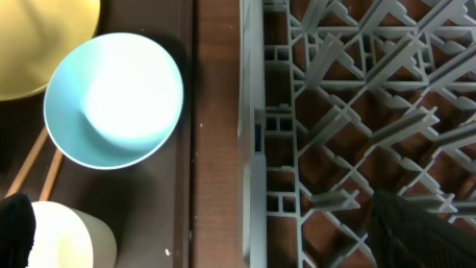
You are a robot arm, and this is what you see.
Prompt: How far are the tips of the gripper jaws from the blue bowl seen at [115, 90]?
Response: 246 mm.

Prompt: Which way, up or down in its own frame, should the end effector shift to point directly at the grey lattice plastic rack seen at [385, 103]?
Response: Down.

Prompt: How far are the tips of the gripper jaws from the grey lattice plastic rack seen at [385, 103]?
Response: 266 mm.

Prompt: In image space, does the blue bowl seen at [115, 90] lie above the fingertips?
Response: Yes.

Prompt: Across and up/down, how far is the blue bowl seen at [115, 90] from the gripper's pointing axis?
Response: Left: 77 mm, down: 57 mm.

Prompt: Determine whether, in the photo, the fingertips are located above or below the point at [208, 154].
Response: Below.

